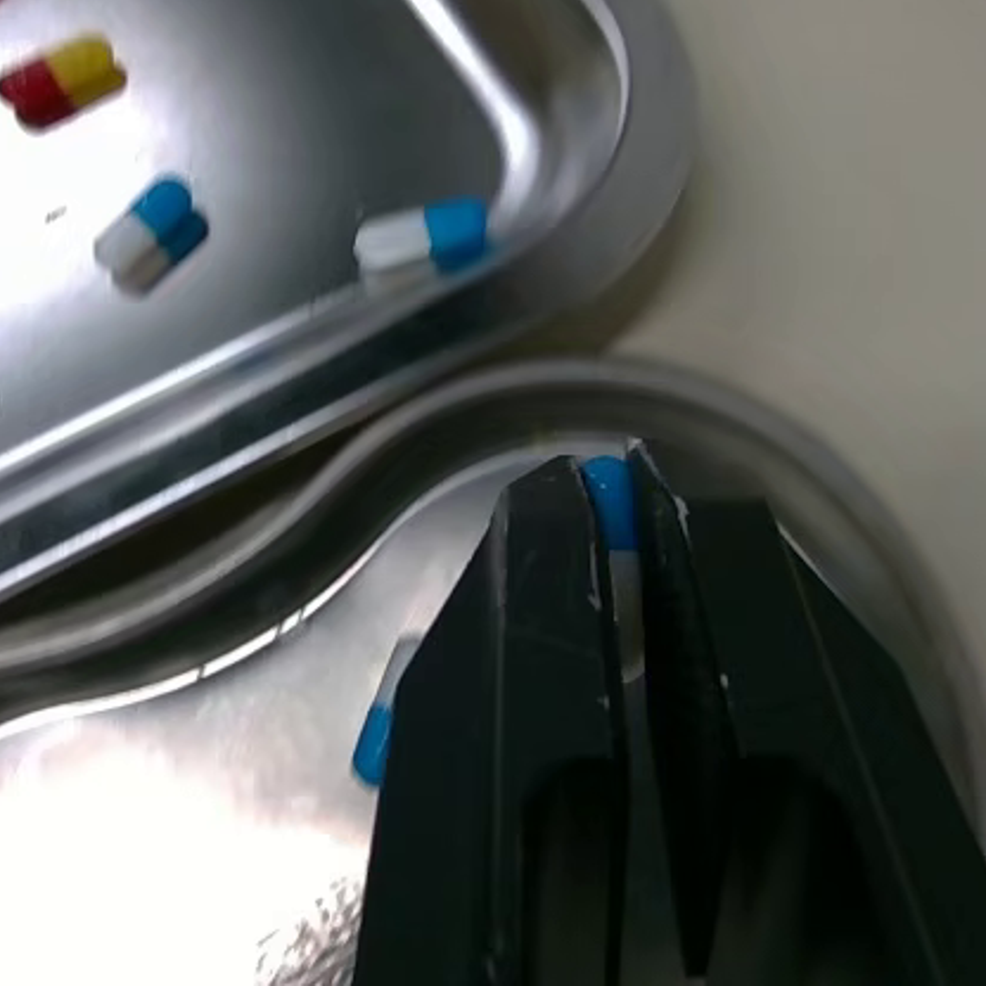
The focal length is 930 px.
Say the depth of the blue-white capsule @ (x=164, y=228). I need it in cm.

16.0

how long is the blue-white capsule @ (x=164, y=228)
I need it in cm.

1.9

